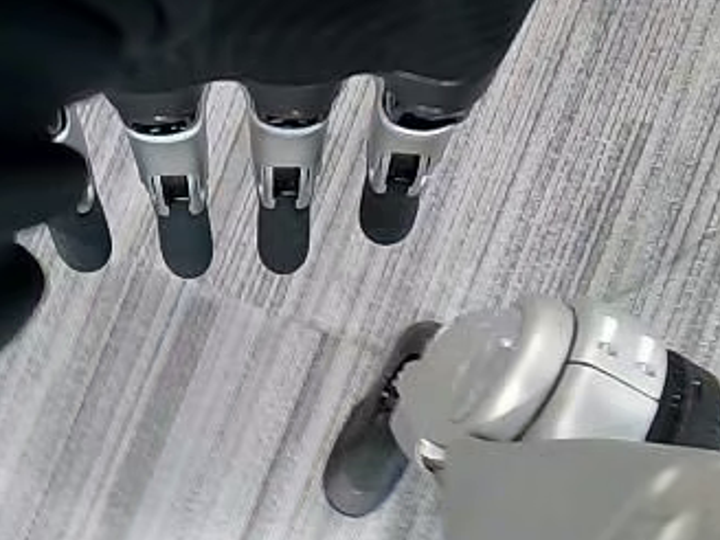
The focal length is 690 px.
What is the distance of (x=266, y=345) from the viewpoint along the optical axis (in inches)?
24.61

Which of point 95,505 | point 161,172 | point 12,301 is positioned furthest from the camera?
point 95,505

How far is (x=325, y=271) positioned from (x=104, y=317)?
0.690ft

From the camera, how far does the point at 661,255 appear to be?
0.680 metres

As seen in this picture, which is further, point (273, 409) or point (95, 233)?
point (273, 409)

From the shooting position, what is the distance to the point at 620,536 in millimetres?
178

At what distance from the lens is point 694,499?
0.169 meters

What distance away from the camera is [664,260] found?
2.232 feet

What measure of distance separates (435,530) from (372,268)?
0.780ft

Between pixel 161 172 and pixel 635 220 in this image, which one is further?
pixel 635 220

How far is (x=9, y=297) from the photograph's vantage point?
0.070 m

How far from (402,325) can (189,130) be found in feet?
1.618

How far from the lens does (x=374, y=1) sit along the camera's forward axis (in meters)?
0.093

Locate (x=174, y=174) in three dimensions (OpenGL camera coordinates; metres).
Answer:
(-0.046, 0.024, -0.168)

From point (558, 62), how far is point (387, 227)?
1.753ft

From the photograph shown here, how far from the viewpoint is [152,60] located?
87mm

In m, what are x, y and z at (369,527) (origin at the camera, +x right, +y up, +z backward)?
(0.008, -0.230, -0.610)

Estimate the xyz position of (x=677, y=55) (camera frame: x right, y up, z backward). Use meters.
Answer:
(0.279, 0.190, -0.685)

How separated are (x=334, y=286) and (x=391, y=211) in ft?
1.441

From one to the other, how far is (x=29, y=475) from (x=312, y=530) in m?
0.266

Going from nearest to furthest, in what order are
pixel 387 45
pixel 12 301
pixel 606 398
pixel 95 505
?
pixel 12 301, pixel 387 45, pixel 606 398, pixel 95 505

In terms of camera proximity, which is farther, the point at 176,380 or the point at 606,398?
the point at 176,380

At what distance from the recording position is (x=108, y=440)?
60.5 cm
